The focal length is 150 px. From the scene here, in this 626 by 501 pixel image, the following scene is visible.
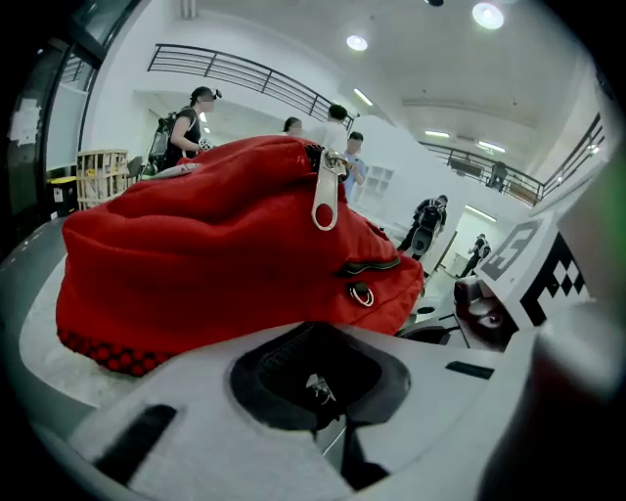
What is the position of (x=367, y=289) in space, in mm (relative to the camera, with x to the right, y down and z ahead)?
(56, 41, 147)

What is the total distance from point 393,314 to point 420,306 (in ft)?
5.033

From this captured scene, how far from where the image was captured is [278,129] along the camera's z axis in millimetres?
3745

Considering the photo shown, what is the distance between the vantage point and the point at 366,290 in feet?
0.475

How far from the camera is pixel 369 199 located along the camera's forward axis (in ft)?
11.639

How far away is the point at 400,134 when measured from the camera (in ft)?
9.213

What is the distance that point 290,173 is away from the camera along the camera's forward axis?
0.112 m

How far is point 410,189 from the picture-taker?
2862 mm

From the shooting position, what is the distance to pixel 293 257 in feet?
0.373

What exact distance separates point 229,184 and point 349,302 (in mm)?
144

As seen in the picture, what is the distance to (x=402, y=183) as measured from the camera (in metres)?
2.966

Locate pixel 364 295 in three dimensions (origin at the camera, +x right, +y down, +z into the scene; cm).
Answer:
(5.2, 4.6, 14.3)

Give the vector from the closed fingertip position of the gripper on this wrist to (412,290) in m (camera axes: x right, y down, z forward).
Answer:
(0.127, 0.002, 0.068)

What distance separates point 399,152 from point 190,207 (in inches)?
167.86

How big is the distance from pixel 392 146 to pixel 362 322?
4376 mm

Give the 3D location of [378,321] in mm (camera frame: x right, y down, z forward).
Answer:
(63, 70, 129)

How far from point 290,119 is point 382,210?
109.15 inches

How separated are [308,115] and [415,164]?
3156 millimetres

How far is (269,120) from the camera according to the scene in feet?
10.574
